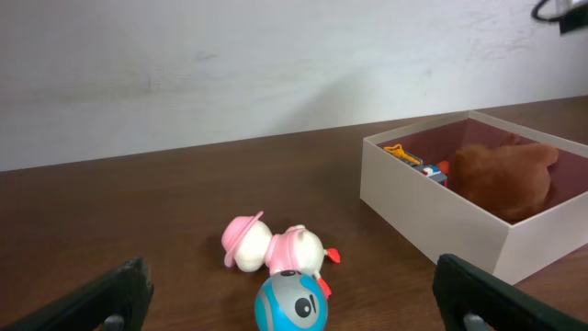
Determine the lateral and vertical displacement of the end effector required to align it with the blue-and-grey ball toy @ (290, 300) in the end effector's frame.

0.1 inches left, then 4.5 inches down

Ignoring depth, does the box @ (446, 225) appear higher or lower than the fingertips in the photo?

higher

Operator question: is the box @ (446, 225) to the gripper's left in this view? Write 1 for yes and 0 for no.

0

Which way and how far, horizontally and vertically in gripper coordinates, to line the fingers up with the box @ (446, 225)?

5.7 inches right, then 4.1 inches down

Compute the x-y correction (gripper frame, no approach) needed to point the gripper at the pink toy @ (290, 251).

0.2 inches left, then 4.9 inches down

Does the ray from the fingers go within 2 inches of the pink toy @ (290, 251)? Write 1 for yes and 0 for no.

0

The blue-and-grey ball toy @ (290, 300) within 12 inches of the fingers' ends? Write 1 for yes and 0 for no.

1

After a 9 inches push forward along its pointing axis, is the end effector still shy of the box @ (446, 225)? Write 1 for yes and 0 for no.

0

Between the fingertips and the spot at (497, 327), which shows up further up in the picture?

the fingertips

